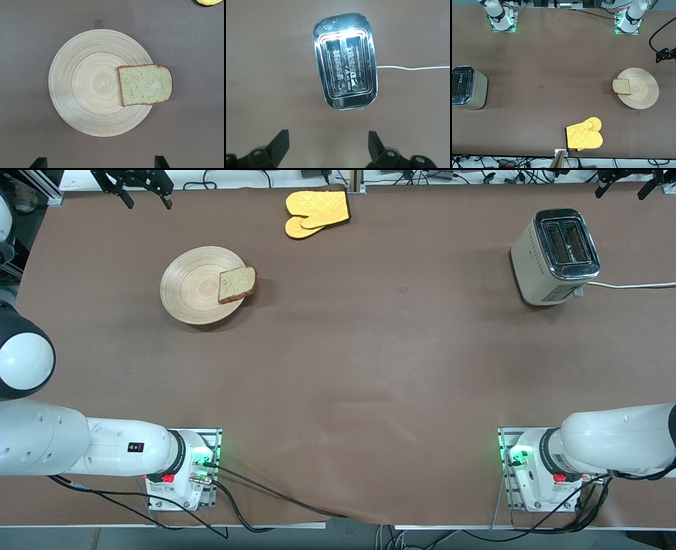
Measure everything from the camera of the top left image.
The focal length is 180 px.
how far do I still have to push forward to be even with the plate @ (84, 85) approx. 0.374m
Is the target, the plate @ (84, 85), left or right of where the fingers are? left
In the wrist camera's image, what's the vertical gap between the plate @ (84, 85) and the gripper's pointing direction? 0.049m up
